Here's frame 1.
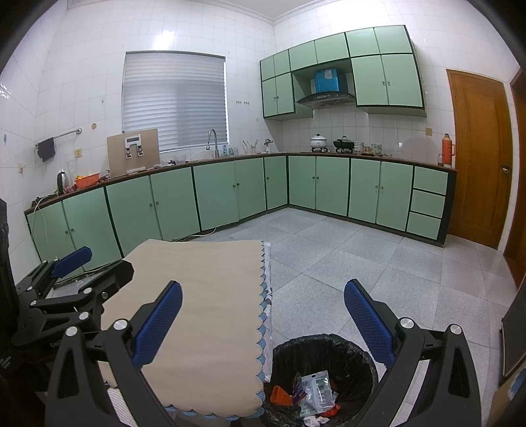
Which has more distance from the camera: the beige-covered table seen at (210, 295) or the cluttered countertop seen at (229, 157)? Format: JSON {"result": "cluttered countertop"}
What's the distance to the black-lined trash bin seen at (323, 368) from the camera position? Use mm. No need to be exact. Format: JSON {"result_mm": 547}
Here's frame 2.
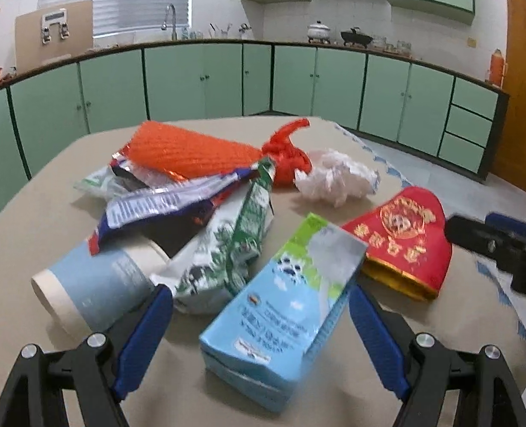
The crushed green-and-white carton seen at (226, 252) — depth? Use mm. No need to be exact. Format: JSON {"result_mm": 139}
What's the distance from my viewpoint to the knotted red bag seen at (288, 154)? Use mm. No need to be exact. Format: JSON {"result_mm": 273}
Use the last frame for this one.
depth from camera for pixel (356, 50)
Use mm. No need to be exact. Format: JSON {"result_mm": 1763}
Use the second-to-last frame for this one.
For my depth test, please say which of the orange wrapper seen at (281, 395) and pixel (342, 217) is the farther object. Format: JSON {"result": "pixel (342, 217)"}
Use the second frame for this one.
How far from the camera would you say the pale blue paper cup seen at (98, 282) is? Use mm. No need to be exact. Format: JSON {"result_mm": 117}
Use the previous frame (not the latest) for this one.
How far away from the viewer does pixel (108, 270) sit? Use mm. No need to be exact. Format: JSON {"result_mm": 121}
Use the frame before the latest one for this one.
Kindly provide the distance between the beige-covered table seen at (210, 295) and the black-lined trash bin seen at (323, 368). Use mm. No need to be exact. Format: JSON {"result_mm": 473}
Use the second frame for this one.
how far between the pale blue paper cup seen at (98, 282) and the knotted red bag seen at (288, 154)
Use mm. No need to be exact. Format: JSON {"result_mm": 218}
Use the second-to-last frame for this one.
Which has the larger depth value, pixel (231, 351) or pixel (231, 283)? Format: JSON {"result": "pixel (231, 283)"}
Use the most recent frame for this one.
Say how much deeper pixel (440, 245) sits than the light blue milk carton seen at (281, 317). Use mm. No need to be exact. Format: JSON {"result_mm": 34}
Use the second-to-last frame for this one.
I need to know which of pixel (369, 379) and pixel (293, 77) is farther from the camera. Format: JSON {"result": "pixel (293, 77)"}
